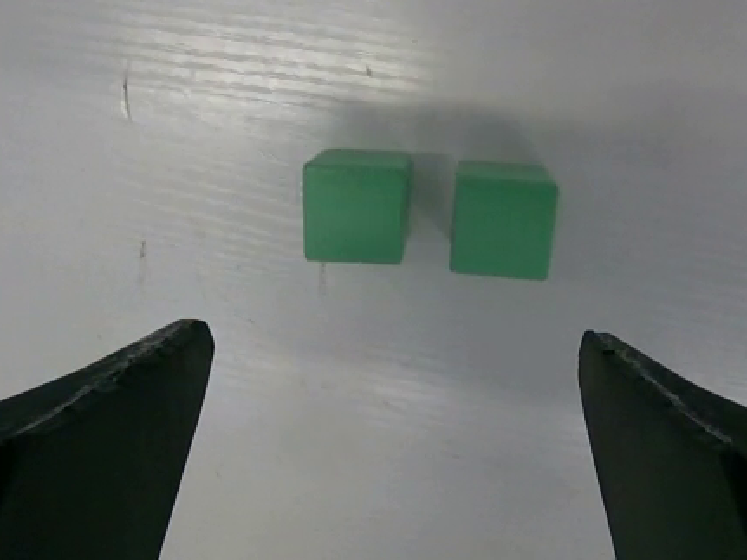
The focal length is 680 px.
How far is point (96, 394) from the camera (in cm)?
10.0
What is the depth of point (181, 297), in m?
0.244
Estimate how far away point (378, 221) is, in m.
0.200
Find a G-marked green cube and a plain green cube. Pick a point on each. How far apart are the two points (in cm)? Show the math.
G-marked green cube: at (354, 189), depth ≈ 19.7 cm
Plain green cube: at (505, 215), depth ≈ 19.6 cm
Difference across the image ≈ 4.4 cm
Depth difference = 19.7 - 19.6 = 0.1 cm
Straight-line distance = √(difference across the image² + depth difference²) = √(4.4² + 0.1²) = 4.4 cm
